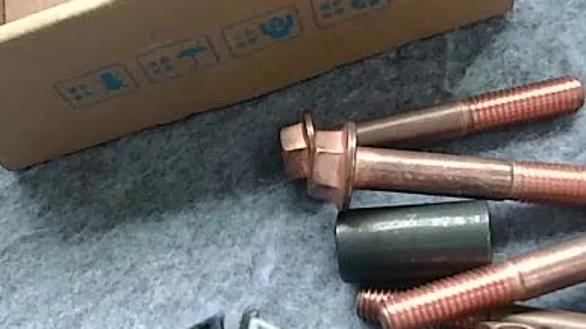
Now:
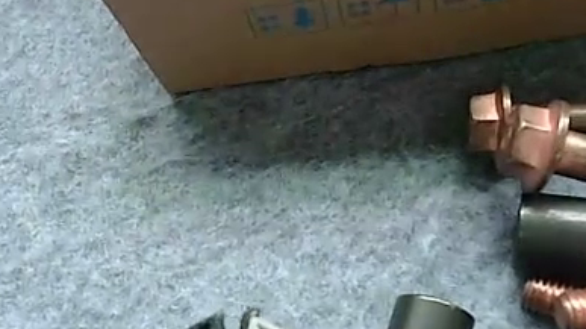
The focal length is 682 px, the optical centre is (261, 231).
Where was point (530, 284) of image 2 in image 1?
[361, 295]
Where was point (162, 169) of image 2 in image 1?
[14, 246]
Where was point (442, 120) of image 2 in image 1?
[268, 153]
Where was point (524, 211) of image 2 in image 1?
[339, 229]
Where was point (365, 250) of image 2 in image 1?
[213, 291]
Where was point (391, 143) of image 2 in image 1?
[224, 183]
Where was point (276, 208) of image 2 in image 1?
[126, 265]
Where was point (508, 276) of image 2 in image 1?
[345, 291]
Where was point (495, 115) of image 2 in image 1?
[303, 143]
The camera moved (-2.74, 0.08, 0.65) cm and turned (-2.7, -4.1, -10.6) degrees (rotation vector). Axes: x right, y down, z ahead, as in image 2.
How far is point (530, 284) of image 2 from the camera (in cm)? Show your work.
Same point in image 1: (361, 295)
Lens distortion: small
With the camera's turn undone = (361, 295) rotated by (2.7, 4.1, 10.6) degrees = (400, 285)
Shift in x = 400 - 530 = -130 px
Pixels from centre = 400 - 261 = 139 px
Depth = (focal length × move right - pixels from centre × move ahead) / shift = (682 × (-2.74) - 139 × 0.65) / (-130) = (-1868.68 - 90.35) / (-130) = -1959.03 / (-130) = 15.1 cm
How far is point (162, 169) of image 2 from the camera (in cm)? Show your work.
Same point in image 1: (14, 246)
Lens distortion: small
With the camera's turn undone = (14, 246) rotated by (2.7, 4.1, 10.6) degrees = (72, 174)
Shift in x = 72 - 162 = -90 px
Pixels from centre = 72 - 261 = -189 px
Depth = (focal length × move right - pixels from centre × move ahead) / shift = (682 × (-2.74) - (-189) × 0.65) / (-90) = (-1868.68 - (-122.85)) / (-90) = -1745.83 / (-90) = 19.4 cm
